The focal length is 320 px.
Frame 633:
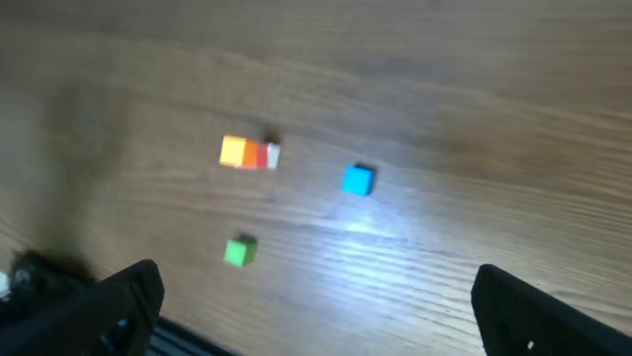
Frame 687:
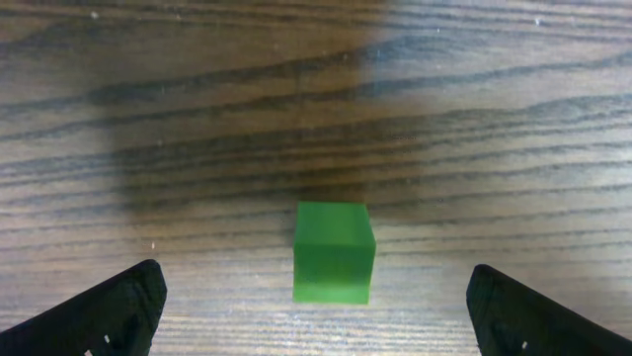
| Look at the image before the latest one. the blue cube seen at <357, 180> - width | 2.8 centimeters. |
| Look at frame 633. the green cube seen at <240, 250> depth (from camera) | 38.0 centimeters. |
